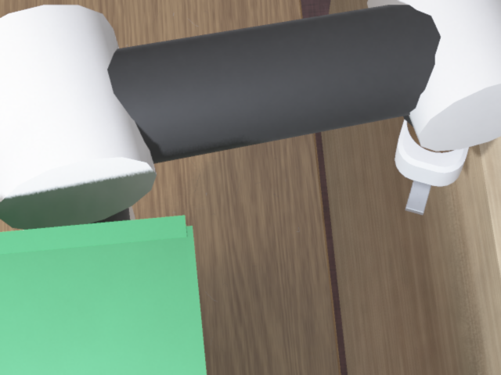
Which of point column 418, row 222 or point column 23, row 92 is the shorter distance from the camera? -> Point column 23, row 92
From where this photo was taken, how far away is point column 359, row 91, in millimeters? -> 757 mm
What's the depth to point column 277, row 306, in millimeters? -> 1127 mm
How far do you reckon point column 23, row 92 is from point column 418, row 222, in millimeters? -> 710 mm
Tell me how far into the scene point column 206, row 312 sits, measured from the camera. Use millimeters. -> 1123 mm
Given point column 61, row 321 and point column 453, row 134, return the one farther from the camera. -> Point column 453, row 134
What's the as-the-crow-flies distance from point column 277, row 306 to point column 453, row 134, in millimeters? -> 368 mm
